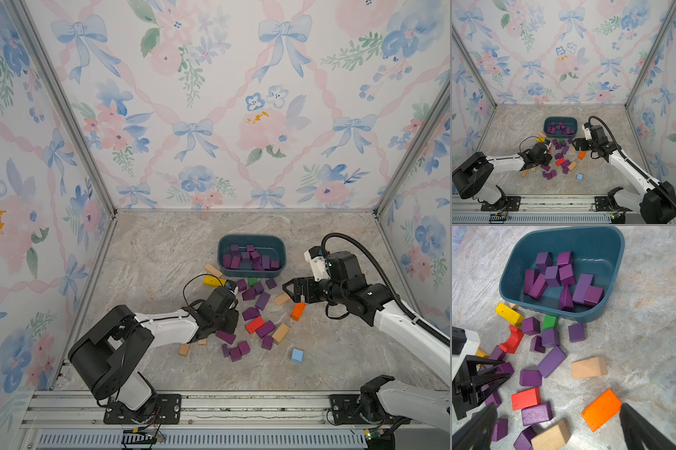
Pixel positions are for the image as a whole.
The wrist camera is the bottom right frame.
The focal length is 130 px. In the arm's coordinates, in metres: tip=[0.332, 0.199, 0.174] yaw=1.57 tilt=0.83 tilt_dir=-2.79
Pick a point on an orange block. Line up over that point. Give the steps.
Orange block: at (601, 410)
Where the gripper would land: (591, 392)
Error right in the picture ~ 0.019 m
Error up in the picture ~ -0.021 m
Picture right, in the arm's axes = (cos(yaw), sin(yaw)) = (cos(1.57), sin(1.57)) = (0.001, 1.000)
Picture up, in the arm's axes = (-sin(yaw), cos(yaw)) = (-1.000, 0.001)
Move = error right * picture right + error up * picture up = 0.019 * (0.001, 1.000) + (-0.021) * (-1.000, 0.001) = (0.021, 0.019) m
New position = tip + move = (0.332, 0.199) + (0.021, 0.019) = (0.353, 0.218) m
Distance to move = sqrt(0.021**2 + 0.019**2) = 0.028 m
Lined up to begin with (within 0.02 m)? 0.028 >= 0.02, so no
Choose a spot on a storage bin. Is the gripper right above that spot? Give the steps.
Storage bin: at (513, 274)
Where the gripper would land: (591, 392)
Error right in the picture ~ -0.158 m
Error up in the picture ~ 0.242 m
Picture right, in the arm's axes = (cos(yaw), sin(yaw)) = (cos(1.57), sin(1.57)) = (0.001, 1.000)
Picture up, in the arm's axes = (-sin(yaw), cos(yaw)) = (-1.000, 0.001)
Move = error right * picture right + error up * picture up = -0.158 * (0.001, 1.000) + 0.242 * (-1.000, 0.001) = (-0.242, -0.158) m
New position = tip + move = (0.332, 0.199) + (-0.242, -0.158) = (0.090, 0.041) m
Distance to move = sqrt((-0.242)**2 + (-0.158)**2) = 0.289 m
Lined up (within 0.02 m)? 0.289 >= 0.02, so no
